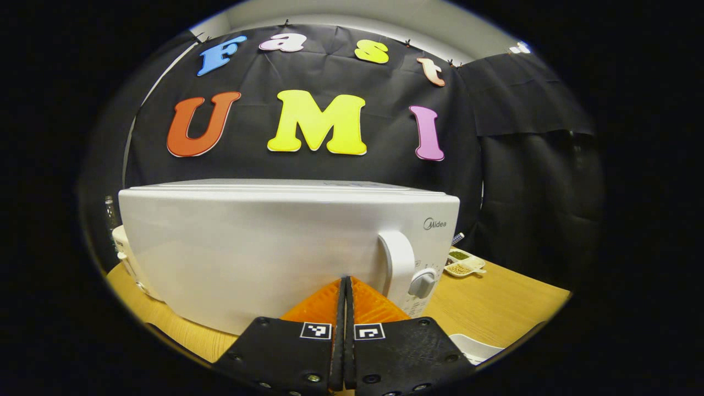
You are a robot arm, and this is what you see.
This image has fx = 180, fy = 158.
Need to know the nearer one: the grey knob located at (422, 285) or the point at (213, 118).
Answer: The grey knob located at (422, 285).
How far is the white microwave located at (264, 247) from where the picture was taken?
Answer: 11.2 centimetres.
In the actual world, the white microwave located at (264, 247) is how far from the door handle located at (399, 264)?
Answer: 9.9 centimetres.
Tell which is farther away: the point at (384, 214) or the point at (472, 234).
Answer: The point at (472, 234).
Give the depth of the door handle located at (399, 264) relative to the camera.
Answer: 11.8 centimetres.
Would you say the point at (245, 143) sits under 30 centimetres away from the camera? (Y/N)
Answer: N.
Straight-line distance, the point at (213, 118) to the grey knob located at (422, 285)?
Answer: 74.0 centimetres.
How far does the camera sit from the point at (396, 210)?
Answer: 13.9 centimetres.
